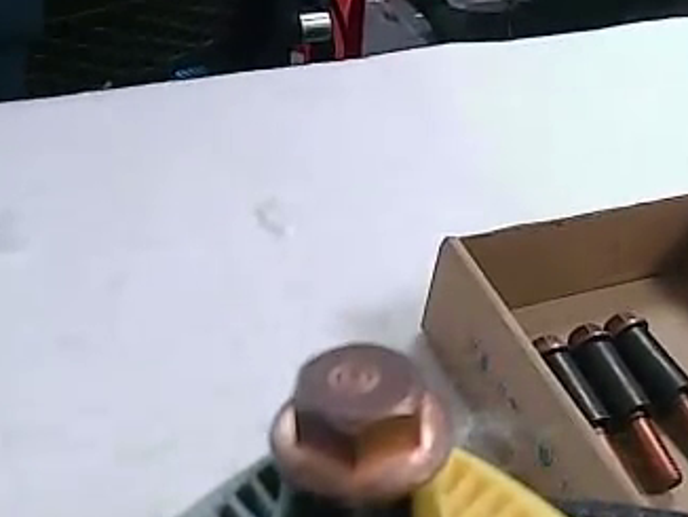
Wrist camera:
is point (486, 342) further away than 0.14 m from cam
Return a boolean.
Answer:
True
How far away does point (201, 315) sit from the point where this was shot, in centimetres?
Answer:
39.0 cm
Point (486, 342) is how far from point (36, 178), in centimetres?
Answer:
22.8 cm
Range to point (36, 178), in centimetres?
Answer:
44.8 cm
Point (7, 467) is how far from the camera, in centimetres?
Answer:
33.0 cm
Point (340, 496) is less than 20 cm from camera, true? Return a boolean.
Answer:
True
